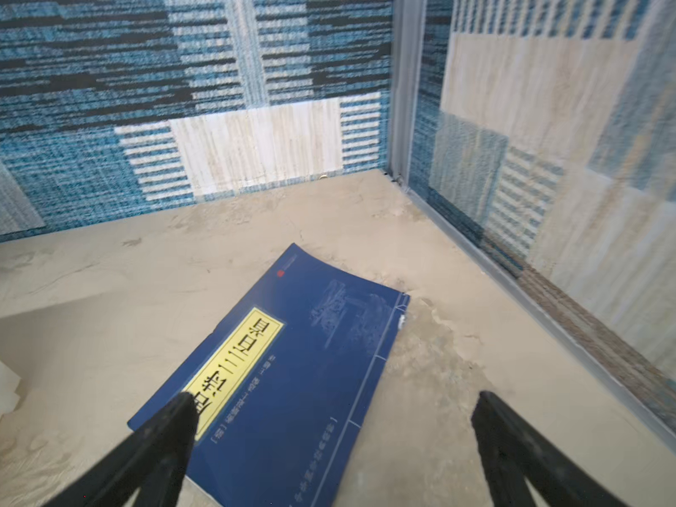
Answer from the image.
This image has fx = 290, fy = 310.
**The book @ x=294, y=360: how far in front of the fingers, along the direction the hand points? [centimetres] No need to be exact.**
10 centimetres.

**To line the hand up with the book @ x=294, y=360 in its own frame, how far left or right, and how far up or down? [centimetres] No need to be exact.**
Move 3 centimetres to the left and 8 centimetres down.

